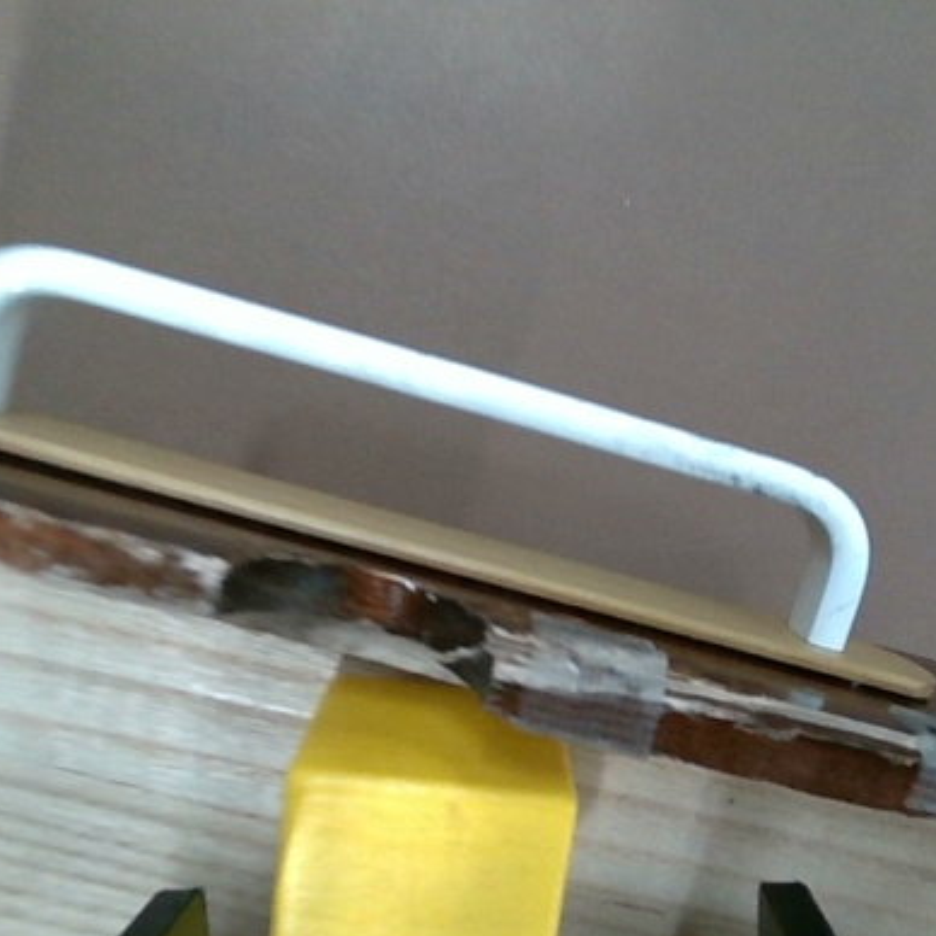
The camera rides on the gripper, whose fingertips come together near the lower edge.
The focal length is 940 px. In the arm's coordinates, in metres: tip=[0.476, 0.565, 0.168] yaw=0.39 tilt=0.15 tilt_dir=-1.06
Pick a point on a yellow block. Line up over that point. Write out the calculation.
Yellow block: at (423, 862)
Spot straight below the gripper: (484, 900)
Offset right in the image ≈ -0.010 m
Offset up in the image ≈ 0.010 m
Image right, in the arm's axes = (cos(yaw), sin(yaw)) = (cos(0.39), sin(0.39)) = (0.925, 0.380)
Image up, in the arm's axes = (-sin(yaw), cos(yaw)) = (-0.380, 0.925)
Move = offset right · image right + offset up · image up = -0.010 · (0.925, 0.380) + 0.010 · (-0.380, 0.925) = (-0.013, 0.005) m
New position = tip + move = (0.476, 0.565) + (-0.013, 0.005) = (0.463, 0.570) m
Length of the move = √((-0.013)² + 0.005²) = 0.014 m
Lined up already (within 0.02 m)? 0.014 < 0.02, so yes
